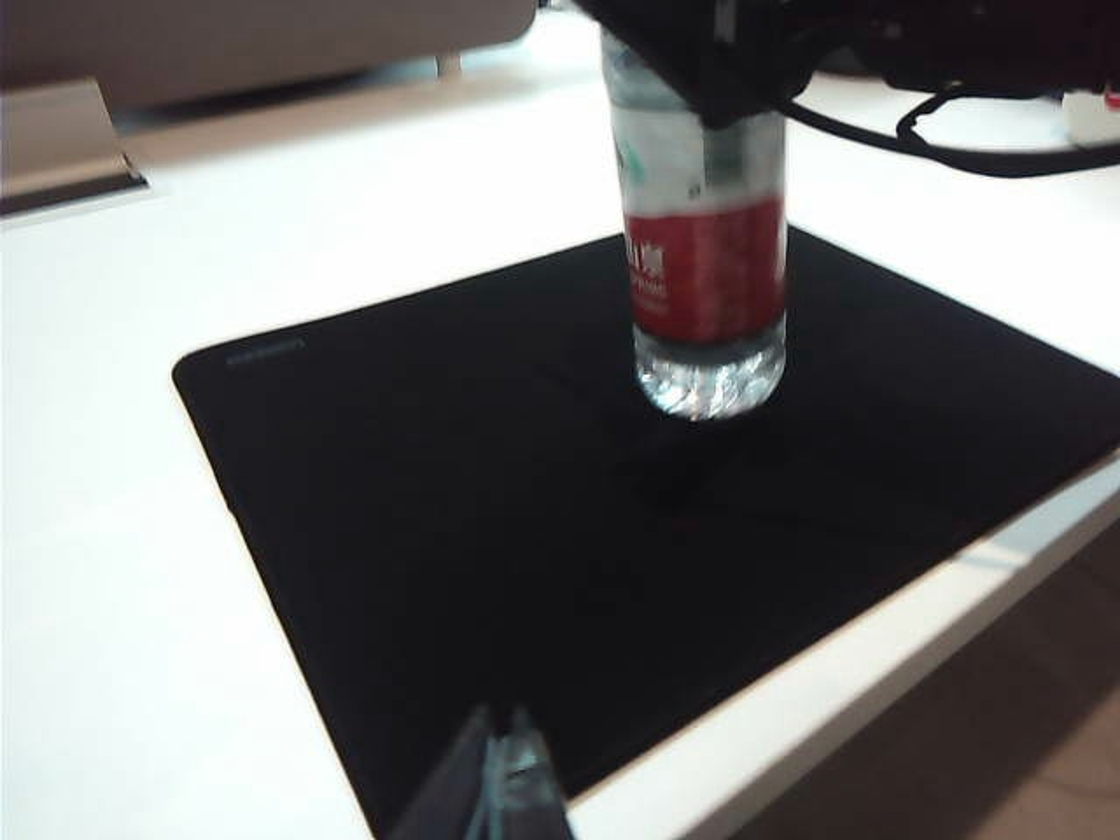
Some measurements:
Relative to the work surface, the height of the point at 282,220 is 0.0 cm.
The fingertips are 12.1 cm off the work surface.
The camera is 20.9 cm above the work surface.
